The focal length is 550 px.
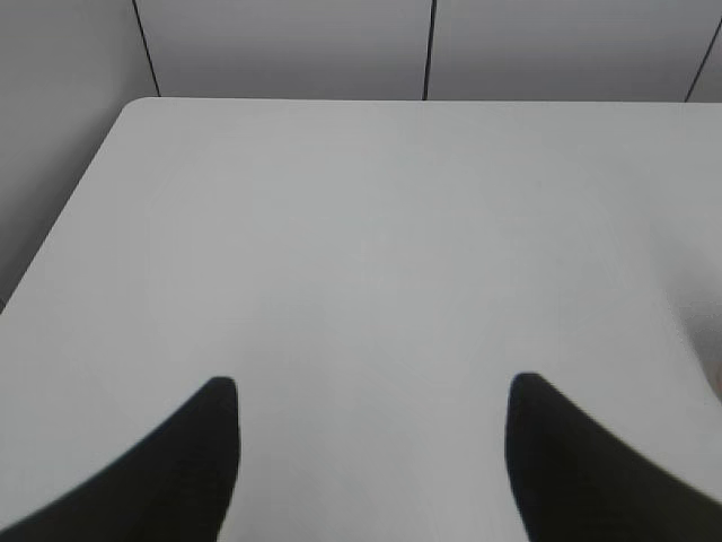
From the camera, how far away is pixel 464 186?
608 millimetres

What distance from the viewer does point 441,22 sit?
71.0 centimetres

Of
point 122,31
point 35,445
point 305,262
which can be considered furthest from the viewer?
point 122,31

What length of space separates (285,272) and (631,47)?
1.848 feet

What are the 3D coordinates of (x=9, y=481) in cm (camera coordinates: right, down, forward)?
(-23.3, 15.2, 37.1)

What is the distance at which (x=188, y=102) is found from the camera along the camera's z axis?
711mm

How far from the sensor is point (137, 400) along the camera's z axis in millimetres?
421

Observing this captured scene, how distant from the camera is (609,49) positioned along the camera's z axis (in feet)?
2.442

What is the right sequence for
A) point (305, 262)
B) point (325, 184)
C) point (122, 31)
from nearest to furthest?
point (305, 262) → point (325, 184) → point (122, 31)

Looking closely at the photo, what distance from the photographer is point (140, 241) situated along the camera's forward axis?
0.537 m

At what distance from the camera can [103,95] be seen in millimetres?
658

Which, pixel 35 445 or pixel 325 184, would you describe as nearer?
pixel 35 445

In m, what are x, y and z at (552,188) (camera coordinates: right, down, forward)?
(0.209, -0.071, 0.611)

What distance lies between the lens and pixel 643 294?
503mm

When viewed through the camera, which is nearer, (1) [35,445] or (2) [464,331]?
(1) [35,445]

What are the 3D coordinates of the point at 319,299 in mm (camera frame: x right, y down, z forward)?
(-37, 42, 490)

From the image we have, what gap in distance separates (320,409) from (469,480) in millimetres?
116

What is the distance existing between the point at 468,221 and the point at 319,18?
0.344 metres

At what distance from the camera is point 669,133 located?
2.287 ft

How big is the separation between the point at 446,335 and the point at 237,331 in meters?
0.175

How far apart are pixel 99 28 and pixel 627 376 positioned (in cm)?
64.9

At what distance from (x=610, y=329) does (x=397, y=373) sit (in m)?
0.189

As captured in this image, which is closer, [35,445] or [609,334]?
[35,445]
